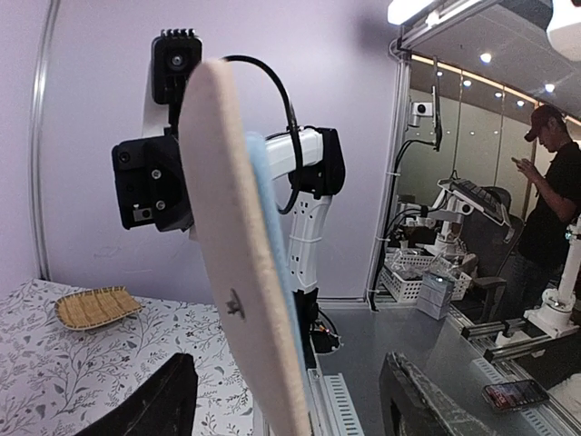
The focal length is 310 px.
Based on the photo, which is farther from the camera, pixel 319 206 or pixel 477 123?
pixel 477 123

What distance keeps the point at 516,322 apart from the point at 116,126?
4.160ft

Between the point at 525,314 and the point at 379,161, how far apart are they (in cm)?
67.8

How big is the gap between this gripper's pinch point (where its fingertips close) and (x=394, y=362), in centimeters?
3.5

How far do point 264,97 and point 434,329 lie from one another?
756 mm

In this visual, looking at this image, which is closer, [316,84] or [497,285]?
[316,84]

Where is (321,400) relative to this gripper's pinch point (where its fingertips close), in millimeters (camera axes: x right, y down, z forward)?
(60, 278, 384)

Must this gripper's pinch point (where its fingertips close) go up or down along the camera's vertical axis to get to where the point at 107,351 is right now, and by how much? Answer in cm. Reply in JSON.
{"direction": "down", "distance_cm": 23.1}

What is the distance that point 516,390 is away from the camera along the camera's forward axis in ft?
1.466

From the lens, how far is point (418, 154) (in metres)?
0.778

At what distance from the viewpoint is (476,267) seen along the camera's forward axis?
167.5 cm

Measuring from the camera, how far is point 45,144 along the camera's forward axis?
0.704m

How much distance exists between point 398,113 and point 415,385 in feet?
2.652

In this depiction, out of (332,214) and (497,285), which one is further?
(497,285)

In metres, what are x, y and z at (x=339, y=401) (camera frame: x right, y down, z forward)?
(0.094, 0.334, 0.478)

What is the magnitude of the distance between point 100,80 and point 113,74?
1.67 inches

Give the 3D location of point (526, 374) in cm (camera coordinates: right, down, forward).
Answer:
(56.1, 37.8, 50.7)

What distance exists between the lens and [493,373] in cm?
52.8

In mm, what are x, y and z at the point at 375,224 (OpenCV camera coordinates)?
(245, 31, 841)

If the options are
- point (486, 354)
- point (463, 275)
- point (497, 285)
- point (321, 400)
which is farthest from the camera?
point (497, 285)

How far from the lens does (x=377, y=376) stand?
550mm

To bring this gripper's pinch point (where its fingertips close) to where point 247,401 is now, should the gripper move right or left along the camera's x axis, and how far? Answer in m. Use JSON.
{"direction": "left", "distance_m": 0.070}

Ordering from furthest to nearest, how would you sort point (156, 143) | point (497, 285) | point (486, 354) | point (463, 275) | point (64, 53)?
1. point (497, 285)
2. point (463, 275)
3. point (64, 53)
4. point (486, 354)
5. point (156, 143)

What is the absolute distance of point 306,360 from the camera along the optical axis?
23.20 inches

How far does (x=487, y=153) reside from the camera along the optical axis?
3.261 meters

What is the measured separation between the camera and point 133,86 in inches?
27.65

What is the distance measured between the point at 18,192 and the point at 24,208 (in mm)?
58
